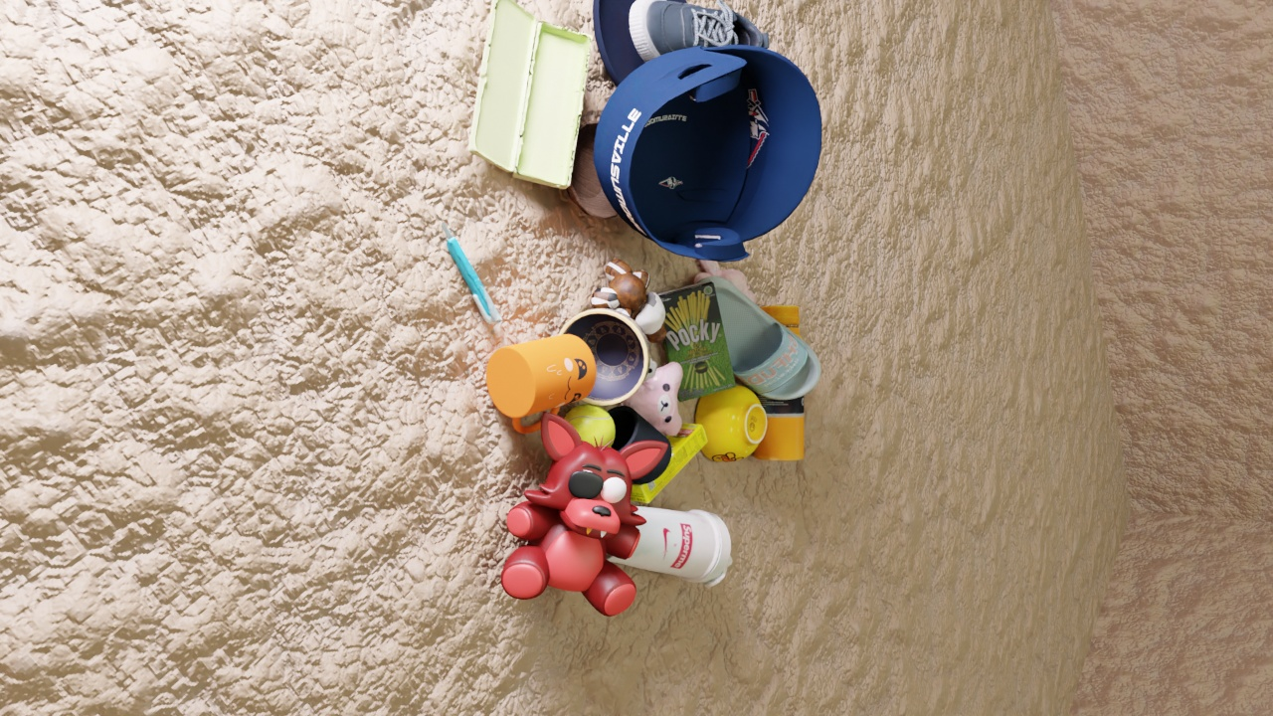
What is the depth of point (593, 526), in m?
0.948
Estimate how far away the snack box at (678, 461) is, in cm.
120.4
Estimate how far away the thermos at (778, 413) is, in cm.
138.0
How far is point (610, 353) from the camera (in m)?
1.046
